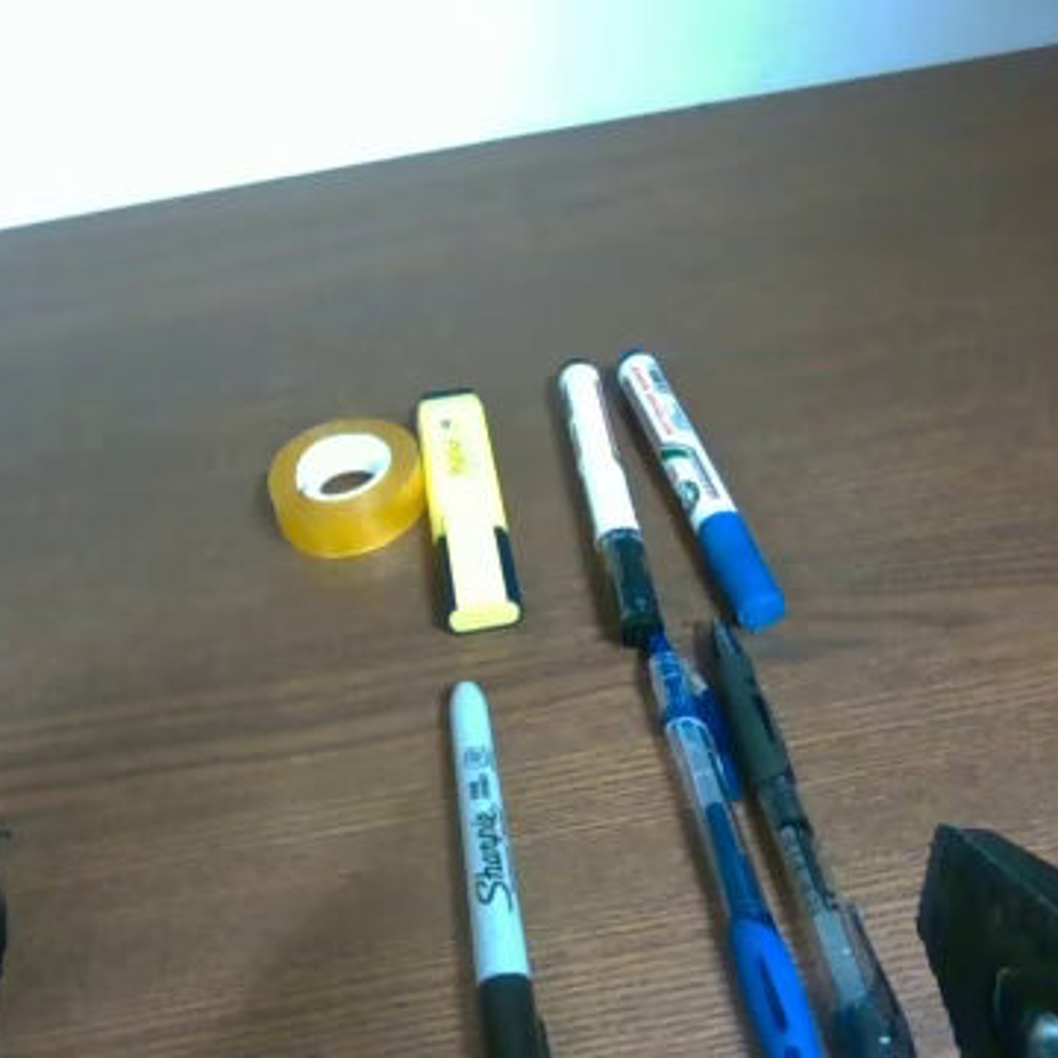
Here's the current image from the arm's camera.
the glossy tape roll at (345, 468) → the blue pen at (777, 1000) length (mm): 220
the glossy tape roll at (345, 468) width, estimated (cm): 5.3
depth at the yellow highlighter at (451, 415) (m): 0.362
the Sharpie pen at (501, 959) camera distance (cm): 21.7
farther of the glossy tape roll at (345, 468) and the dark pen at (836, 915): glossy tape roll
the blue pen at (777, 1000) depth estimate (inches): 8.1
